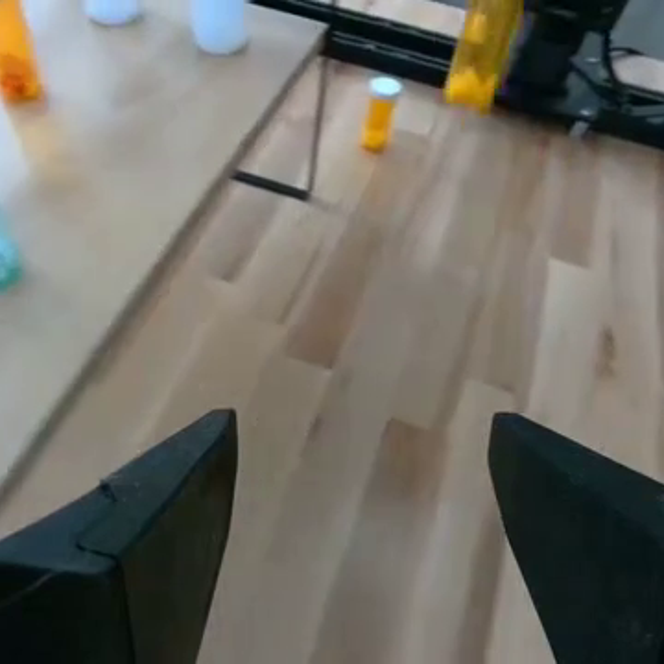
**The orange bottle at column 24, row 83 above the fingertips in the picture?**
Yes

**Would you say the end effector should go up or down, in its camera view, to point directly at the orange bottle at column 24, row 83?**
Up

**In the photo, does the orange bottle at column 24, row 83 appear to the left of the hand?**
Yes

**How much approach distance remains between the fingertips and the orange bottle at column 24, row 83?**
Roughly 237mm

